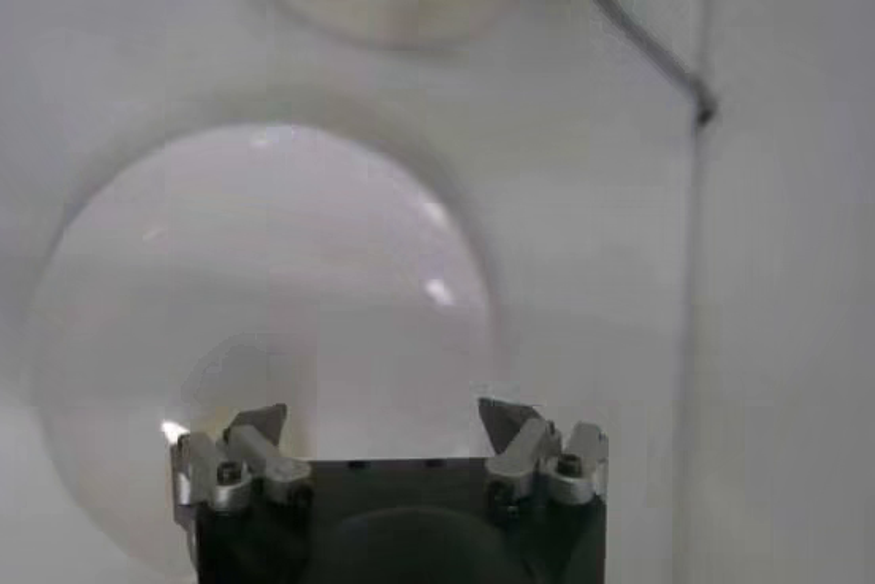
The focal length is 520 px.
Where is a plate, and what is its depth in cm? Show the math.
Pixel: (263, 278)
Opposite edges: (42, 419), (463, 238)
Apparent span = √((463 - 42)² + (419 - 238)²) = 458 px
Real span ≈ 31.2 cm
Depth = focal length · real span / apparent span = 520 · 31.2 / 458 = 35.4 cm
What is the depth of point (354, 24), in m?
0.404
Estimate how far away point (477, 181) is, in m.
0.424
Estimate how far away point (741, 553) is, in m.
0.377
